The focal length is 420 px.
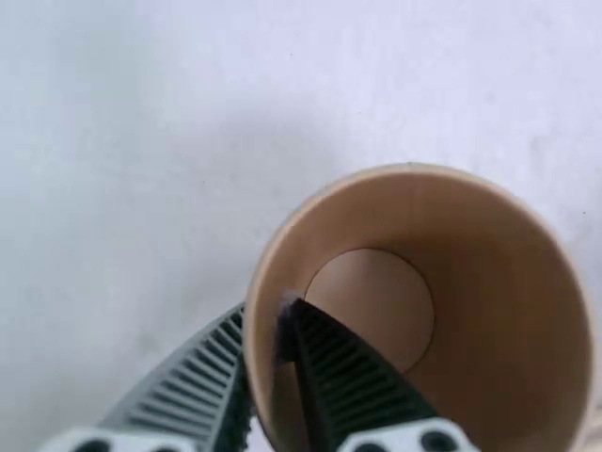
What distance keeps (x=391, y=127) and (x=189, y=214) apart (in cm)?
8.8

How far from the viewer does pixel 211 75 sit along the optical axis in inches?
6.99

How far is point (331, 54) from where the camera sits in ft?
0.566

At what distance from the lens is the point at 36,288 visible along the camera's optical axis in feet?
0.584

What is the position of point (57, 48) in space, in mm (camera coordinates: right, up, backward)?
(-107, 77, -186)

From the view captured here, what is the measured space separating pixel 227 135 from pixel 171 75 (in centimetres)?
3.6

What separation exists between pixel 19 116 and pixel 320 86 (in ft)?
0.432

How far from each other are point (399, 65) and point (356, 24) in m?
0.025

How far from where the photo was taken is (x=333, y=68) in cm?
17.2

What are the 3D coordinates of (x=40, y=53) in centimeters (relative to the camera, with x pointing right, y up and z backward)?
(-11.5, 7.6, -18.7)

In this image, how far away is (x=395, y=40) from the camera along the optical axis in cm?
17.0

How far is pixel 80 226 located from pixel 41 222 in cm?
1.7

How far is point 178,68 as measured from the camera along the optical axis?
0.179 m

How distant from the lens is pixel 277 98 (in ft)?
0.570

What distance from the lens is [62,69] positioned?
185mm

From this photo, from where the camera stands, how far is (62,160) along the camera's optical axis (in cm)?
18.2

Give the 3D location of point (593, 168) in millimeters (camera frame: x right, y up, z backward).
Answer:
(109, 21, -158)

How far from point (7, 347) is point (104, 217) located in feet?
0.222
